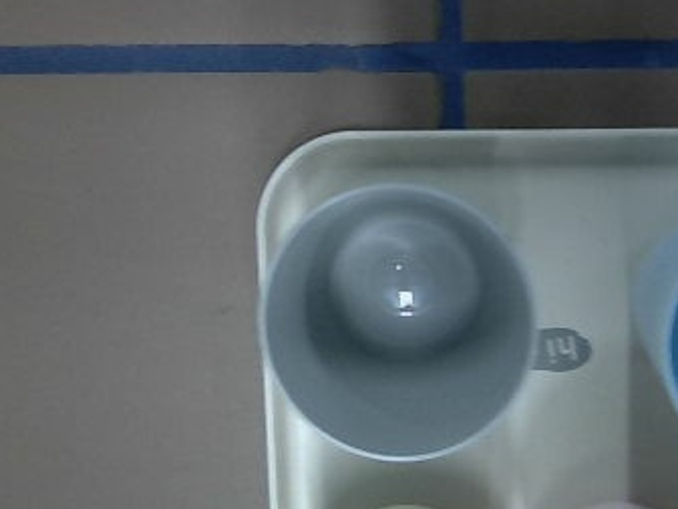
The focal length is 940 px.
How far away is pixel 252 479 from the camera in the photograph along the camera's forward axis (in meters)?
0.34

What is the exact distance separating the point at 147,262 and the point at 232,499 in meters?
0.09

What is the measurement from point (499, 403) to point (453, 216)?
6.9 centimetres

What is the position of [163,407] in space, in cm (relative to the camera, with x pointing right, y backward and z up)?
(-6.2, -34.4, -5.5)

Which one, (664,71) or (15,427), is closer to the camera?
(664,71)

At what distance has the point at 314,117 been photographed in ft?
1.06

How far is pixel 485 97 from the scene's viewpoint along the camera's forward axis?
31.6 centimetres

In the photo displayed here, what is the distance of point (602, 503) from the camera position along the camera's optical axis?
324 mm

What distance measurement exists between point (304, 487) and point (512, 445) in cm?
7.4

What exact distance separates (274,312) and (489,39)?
116mm

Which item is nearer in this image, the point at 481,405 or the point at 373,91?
the point at 481,405

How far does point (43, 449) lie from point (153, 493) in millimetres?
43

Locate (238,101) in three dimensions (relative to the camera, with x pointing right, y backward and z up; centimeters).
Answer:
(-3.4, -32.5, 5.2)

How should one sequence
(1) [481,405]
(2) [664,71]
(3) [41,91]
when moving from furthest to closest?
(3) [41,91]
(2) [664,71]
(1) [481,405]

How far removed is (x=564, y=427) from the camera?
0.32 metres

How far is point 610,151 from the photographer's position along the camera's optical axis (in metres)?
0.31

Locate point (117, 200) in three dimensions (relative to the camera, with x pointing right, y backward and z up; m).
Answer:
(-0.076, -0.335, 0.019)

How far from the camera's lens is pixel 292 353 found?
0.30 metres

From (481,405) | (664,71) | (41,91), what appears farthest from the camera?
(41,91)

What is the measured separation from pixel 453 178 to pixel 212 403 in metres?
0.12

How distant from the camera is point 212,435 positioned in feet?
1.12

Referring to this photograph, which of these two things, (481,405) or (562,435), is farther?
(562,435)

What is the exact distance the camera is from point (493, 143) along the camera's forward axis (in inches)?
12.42
